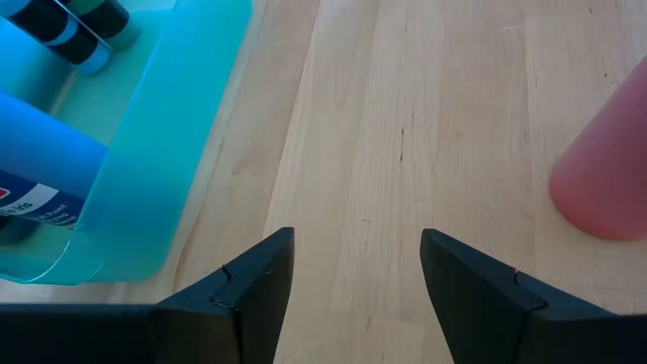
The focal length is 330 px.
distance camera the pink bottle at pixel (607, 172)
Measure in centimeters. Approximately 11.9 cm.
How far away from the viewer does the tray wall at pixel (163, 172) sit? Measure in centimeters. That's 18.9 cm.
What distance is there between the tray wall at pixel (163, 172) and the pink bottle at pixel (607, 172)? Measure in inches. The distance is about 8.2 in.
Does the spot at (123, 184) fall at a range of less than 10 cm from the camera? no
